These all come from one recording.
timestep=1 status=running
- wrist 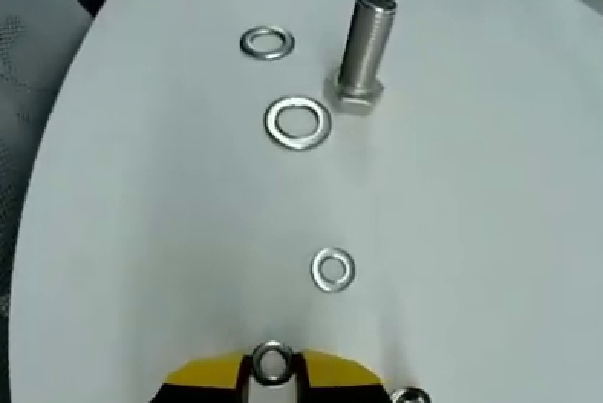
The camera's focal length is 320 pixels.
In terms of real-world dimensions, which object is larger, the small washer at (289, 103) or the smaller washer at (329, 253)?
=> The small washer
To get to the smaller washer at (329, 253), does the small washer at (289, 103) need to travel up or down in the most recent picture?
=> Down
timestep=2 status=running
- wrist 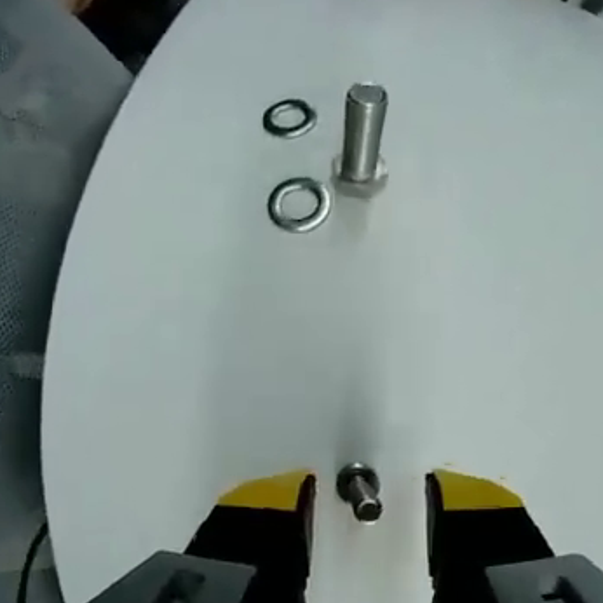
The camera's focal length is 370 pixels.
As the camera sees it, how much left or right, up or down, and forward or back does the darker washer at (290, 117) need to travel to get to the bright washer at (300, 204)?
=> Right 0.013 m; down 0.071 m; back 0.019 m
